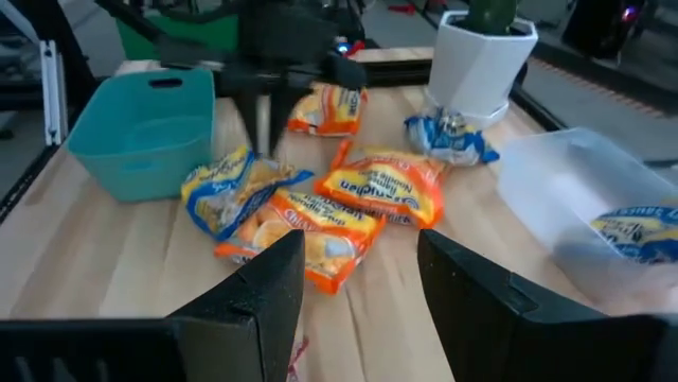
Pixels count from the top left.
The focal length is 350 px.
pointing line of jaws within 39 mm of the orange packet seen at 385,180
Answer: no
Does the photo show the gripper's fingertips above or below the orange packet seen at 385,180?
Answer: below
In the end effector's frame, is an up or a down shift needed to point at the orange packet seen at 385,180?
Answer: down
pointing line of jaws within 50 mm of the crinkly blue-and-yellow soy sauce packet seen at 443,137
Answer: no
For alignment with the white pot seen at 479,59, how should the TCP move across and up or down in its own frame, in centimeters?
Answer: 18 cm right, then 6 cm up
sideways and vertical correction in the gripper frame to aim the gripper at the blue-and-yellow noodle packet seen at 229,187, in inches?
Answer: 5 in left, then 3 in down
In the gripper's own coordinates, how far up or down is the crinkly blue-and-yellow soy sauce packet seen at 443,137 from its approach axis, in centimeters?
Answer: 3 cm down
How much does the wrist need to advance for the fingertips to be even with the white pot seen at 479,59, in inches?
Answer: approx. 15 in
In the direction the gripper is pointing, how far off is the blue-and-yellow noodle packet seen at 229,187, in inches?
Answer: approx. 10 in
